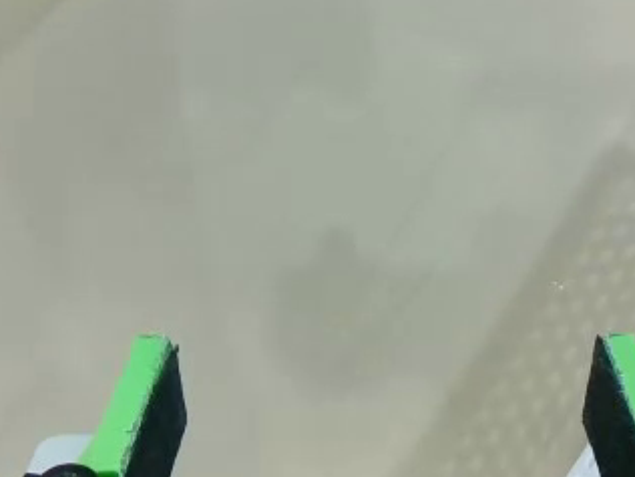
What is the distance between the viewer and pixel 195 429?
25.6 cm

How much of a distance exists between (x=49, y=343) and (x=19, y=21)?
4.72 inches

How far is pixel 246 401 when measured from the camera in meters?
0.26

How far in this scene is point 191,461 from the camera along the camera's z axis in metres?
0.26

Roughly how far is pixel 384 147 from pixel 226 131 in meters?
0.06

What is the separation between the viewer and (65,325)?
25.2 centimetres

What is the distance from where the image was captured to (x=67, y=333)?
25.2cm

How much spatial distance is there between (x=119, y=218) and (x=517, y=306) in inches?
5.94

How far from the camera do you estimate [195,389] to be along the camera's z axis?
0.26 meters

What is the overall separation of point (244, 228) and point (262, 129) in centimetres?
3.6

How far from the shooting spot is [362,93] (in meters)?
0.27

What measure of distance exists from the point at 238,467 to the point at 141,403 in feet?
0.51

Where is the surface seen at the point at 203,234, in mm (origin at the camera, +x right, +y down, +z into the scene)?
(-40, -1, 258)

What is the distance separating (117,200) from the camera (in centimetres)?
25.5

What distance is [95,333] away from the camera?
0.25 m

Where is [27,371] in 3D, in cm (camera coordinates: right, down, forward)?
(-10.6, 5.0, 25.0)

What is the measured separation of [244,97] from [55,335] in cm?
11.0

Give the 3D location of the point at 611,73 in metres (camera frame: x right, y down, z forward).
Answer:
(0.121, -0.066, 0.277)
